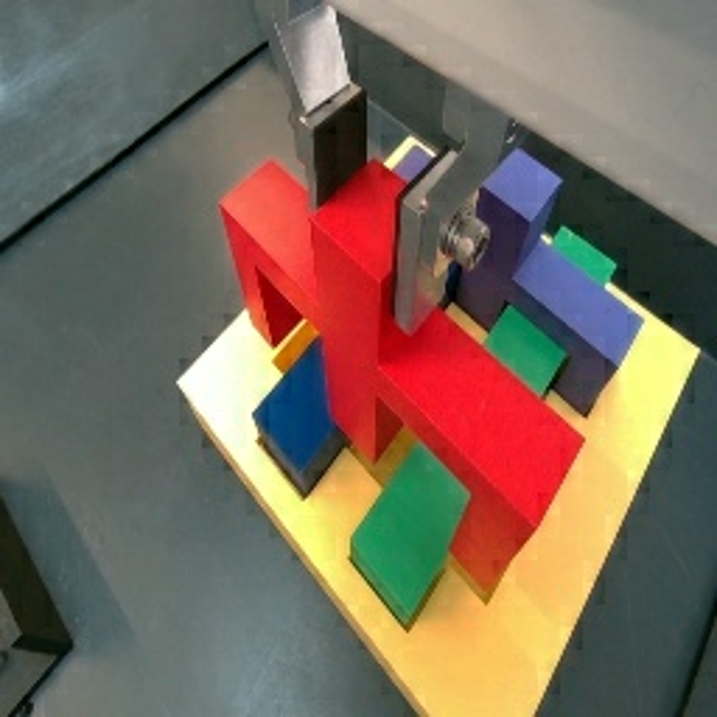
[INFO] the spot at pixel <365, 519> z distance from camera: 20.7 cm
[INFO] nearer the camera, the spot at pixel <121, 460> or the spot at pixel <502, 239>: the spot at pixel <502, 239>
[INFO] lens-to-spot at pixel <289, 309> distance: 23.8 cm
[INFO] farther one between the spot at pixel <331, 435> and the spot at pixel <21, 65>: the spot at pixel <21, 65>
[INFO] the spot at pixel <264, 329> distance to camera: 23.7 cm
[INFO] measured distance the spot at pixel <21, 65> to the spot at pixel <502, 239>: 42.5 cm
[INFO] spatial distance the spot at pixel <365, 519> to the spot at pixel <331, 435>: 3.7 cm
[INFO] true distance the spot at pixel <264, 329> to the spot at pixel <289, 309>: 1.6 cm
